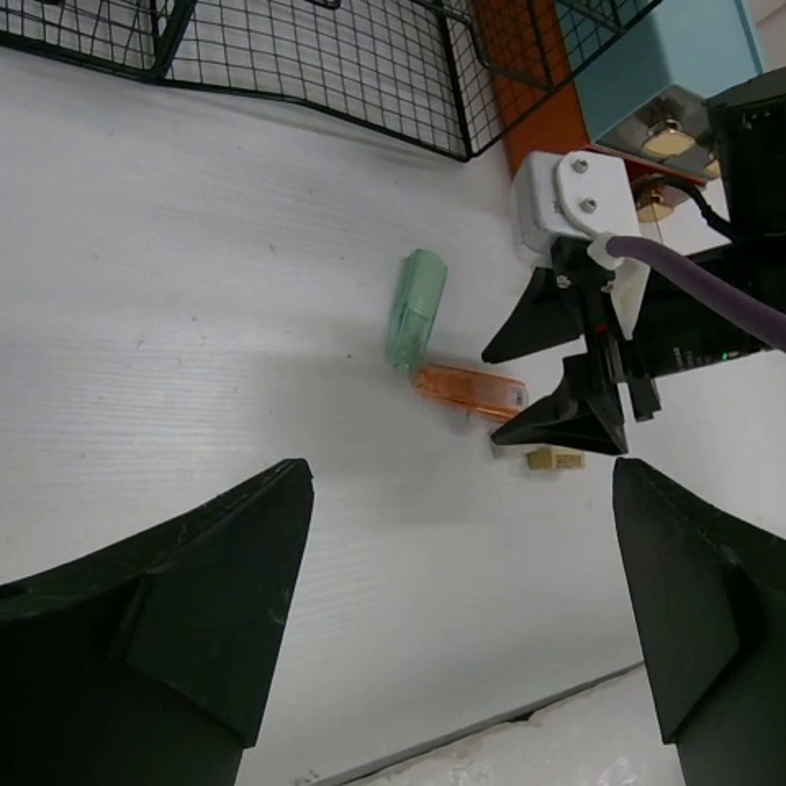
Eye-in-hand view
the green highlighter aperture needed - 2.5 cm
